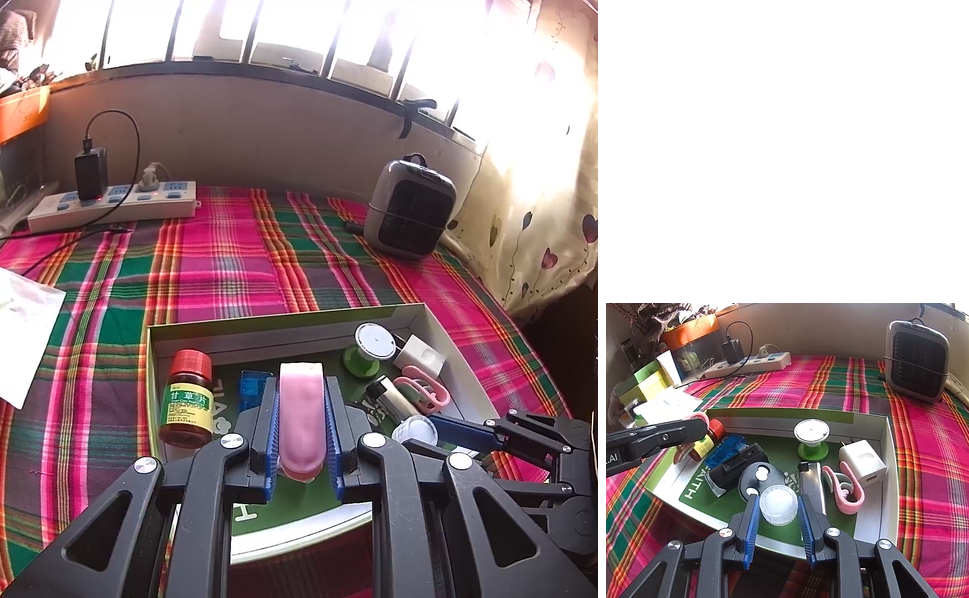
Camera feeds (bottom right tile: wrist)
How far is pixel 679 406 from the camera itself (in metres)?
0.318

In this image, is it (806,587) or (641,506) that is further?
(641,506)

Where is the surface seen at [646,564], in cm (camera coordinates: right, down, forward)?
(-15.8, 12.8, 11.4)

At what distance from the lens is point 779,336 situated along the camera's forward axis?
19.18 inches

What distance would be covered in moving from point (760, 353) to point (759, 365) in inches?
1.99

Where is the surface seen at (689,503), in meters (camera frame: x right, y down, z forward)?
(-0.109, 0.059, 0.166)

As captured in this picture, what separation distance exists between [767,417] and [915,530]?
0.205m

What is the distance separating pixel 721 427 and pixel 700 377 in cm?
41.9

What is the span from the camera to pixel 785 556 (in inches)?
3.82

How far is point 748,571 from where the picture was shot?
4.52 inches

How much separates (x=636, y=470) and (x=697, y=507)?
7.92 inches

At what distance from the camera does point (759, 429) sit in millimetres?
224

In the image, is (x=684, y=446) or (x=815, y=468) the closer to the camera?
(x=684, y=446)

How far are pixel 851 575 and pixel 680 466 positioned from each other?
0.742 ft

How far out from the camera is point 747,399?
0.300 metres

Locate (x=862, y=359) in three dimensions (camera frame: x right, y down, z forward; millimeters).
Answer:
(200, -239, 382)

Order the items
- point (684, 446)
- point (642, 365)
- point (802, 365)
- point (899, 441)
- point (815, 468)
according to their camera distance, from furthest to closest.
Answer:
point (642, 365) > point (802, 365) > point (899, 441) > point (815, 468) > point (684, 446)

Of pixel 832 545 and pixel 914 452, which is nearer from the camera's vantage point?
pixel 832 545

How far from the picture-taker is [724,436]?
236 mm

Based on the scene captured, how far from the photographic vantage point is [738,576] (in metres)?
0.112

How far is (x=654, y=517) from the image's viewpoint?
0.159 meters

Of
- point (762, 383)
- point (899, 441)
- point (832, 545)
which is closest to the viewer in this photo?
point (832, 545)

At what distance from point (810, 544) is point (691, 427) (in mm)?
119
